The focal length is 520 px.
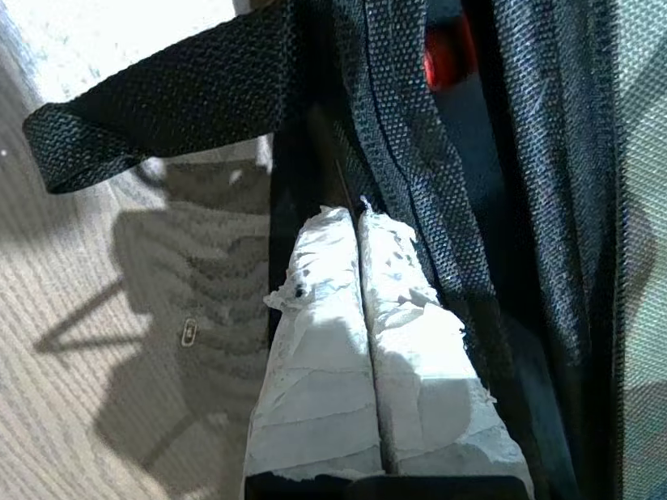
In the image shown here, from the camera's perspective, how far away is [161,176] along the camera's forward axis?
0.782ft

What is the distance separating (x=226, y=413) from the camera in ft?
0.96

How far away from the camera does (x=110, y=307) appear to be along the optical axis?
255 millimetres

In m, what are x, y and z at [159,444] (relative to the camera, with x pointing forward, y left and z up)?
(0.288, 0.100, -0.111)

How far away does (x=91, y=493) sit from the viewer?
0.29 m

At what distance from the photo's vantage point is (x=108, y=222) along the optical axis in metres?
0.24

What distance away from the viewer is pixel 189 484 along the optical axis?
30.2 centimetres

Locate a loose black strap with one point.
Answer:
(161, 115)

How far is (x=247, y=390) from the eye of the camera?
290mm

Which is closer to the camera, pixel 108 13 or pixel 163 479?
pixel 108 13

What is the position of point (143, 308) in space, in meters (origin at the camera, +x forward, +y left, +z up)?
(0.259, 0.097, -0.030)

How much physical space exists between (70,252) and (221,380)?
0.10 meters

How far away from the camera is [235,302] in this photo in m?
0.27

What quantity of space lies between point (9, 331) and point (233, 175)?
5.35 inches

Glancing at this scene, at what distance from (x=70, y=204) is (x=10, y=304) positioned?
0.06m

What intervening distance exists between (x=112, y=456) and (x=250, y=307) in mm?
119
